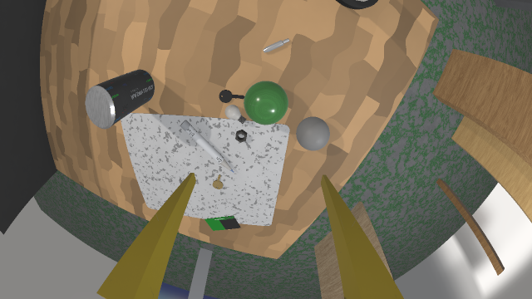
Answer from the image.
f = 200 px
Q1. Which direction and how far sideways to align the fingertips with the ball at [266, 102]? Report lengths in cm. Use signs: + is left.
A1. -0.5

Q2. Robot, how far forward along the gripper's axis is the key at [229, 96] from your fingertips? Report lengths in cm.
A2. 18.9

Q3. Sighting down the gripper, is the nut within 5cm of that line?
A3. No.

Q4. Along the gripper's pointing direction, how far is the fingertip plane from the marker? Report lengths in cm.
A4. 17.5

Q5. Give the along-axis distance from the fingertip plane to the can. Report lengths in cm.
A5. 8.9

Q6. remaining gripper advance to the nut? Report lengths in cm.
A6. 18.1

